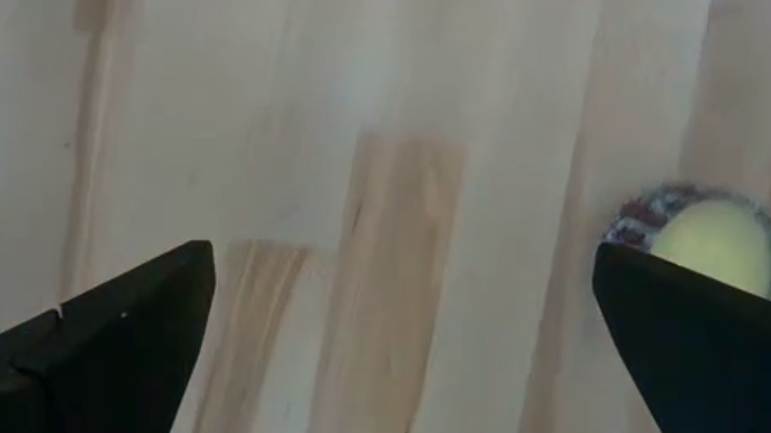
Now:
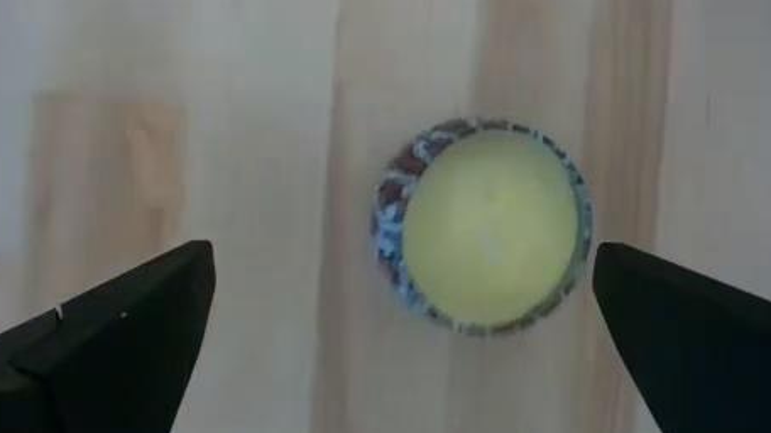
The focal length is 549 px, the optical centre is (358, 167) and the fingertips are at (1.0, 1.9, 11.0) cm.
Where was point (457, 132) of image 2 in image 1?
[685, 195]
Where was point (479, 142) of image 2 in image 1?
[704, 206]
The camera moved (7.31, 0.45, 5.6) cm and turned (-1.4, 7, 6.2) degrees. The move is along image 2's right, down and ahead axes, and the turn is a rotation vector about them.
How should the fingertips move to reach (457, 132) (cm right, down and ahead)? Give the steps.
Match in image 1: (685, 195)
Lens distortion: small
Without the rotation = (685, 195) rotated by (1.4, -7, -6.2) degrees = (600, 150)
Shift in x = 600 - 457 = 143 px
Pixels from centre = 600 - 358 = 242 px
Depth = (focal length * move right - pixels from centre * move ahead) / shift = (549 * 7.31 - 242 * 5.6) / 143 = (4013.19 - 1355.2) / 143 = 2657.99 / 143 = 18.6 cm
Right of the camera = (x - centre x) * depth / focal length = (457 - 358) * 18.6 / 549 = 3.4 cm
Down from the camera = (y - centre y) * depth / focal length = (132 - 167) * 18.6 / 549 = -1.2 cm
From the fingertips = (right, down, depth) - fingertips = (3.4, -1.2, 18.6) - (1.0, 1.9, 11.0) = (2.4, -3.1, 7.6) cm
Between the fingers? no
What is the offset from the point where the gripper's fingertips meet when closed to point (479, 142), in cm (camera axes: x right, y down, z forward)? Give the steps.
Match in image 1: (704, 206)
Lens distortion: small
Without the rotation = (704, 206) rotated by (1.4, -7, -6.2) degrees = (618, 159)
Shift in x = 618 - 479 = 139 px
Pixels from centre = 618 - 358 = 260 px
Depth = (focal length * move right - pixels from centre * move ahead) / shift = (549 * 7.31 - 260 * 5.6) / 139 = (4013.19 - 1456) / 139 = 2557.19 / 139 = 18.4 cm
Right of the camera = (x - centre x) * depth / focal length = (479 - 358) * 18.4 / 549 = 4.1 cm
Down from the camera = (y - centre y) * depth / focal length = (142 - 167) * 18.4 / 549 = -0.8 cm
From the fingertips = (right, down, depth) - fingertips = (4.1, -0.8, 18.4) - (1.0, 1.9, 11.0) = (3.1, -2.7, 7.4) cm
Between the fingers? no
